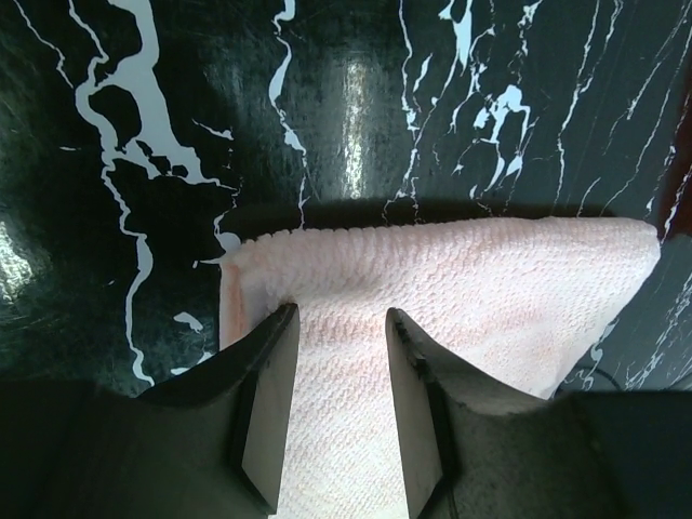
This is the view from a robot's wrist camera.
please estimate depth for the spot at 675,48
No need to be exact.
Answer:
20 cm
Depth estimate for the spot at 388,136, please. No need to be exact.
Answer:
14 cm
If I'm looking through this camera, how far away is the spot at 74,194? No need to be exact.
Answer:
11 cm
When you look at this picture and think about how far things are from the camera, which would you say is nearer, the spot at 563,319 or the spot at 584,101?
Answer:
the spot at 584,101
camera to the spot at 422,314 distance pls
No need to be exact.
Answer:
18 cm
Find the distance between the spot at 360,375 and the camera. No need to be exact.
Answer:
18 cm
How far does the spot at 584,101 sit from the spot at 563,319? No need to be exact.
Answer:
12 cm
